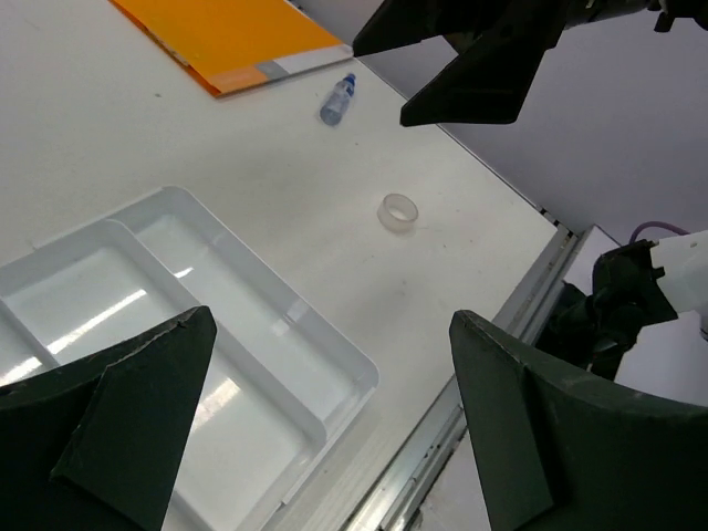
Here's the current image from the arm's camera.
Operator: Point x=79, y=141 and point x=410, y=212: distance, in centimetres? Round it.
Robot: 39 centimetres
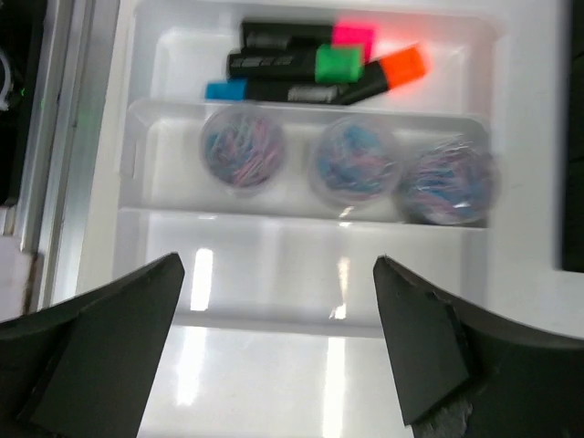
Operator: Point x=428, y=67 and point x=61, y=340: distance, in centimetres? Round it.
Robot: 32 centimetres
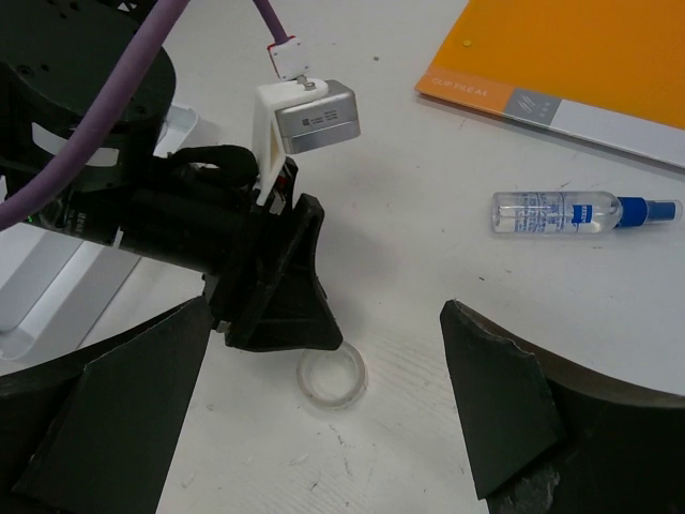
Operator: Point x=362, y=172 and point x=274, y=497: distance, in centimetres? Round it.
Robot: 27 centimetres
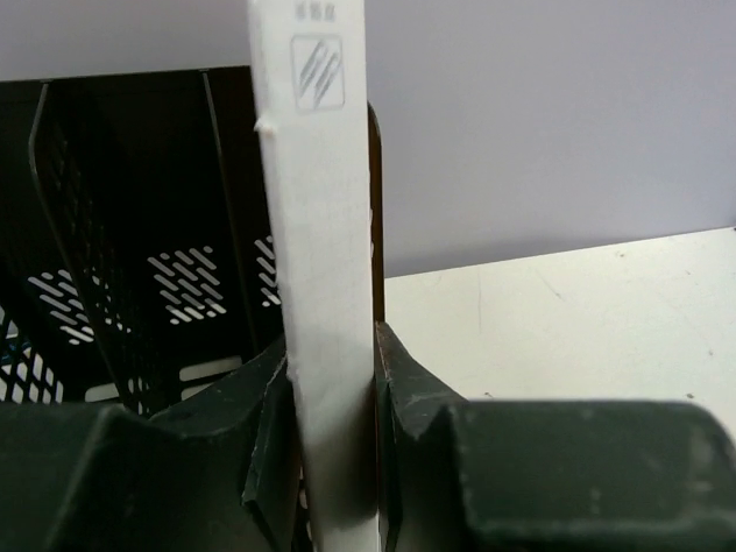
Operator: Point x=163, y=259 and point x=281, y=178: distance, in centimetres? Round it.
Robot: 31 centimetres
